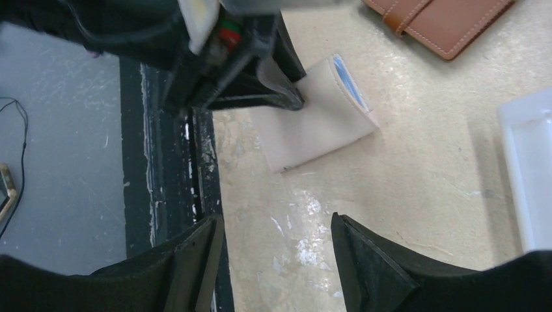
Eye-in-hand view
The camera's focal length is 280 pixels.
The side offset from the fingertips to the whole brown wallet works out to 12.3 cm right.
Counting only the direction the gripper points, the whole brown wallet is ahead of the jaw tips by 13.1 cm.
